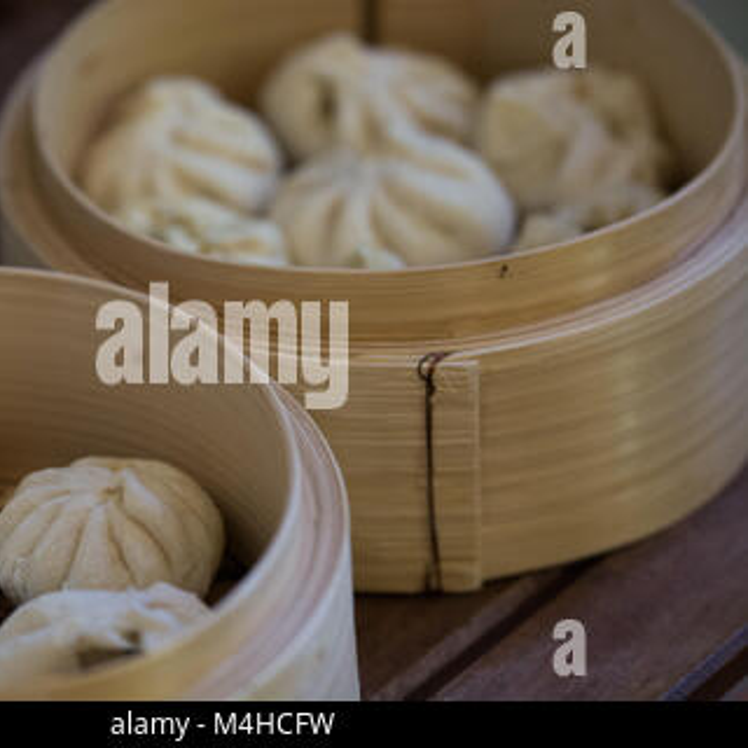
### I'd like the distance from the camera to the steamed bun @ (x=82, y=632).
0.571 m

### I'd like the distance from the camera to the dark thread stitching @ (x=431, y=499).
0.688 m

### I'd like the distance from the camera to the spot at pixel (x=155, y=12).
0.852 m

### I'd like the distance from the camera to the spot at pixel (x=501, y=386).
0.668 m

### I'd like the distance from the camera to the spot at pixel (x=146, y=559).
0.643 m

### I'd like the distance from the camera to the spot at pixel (x=85, y=604).
0.593 m

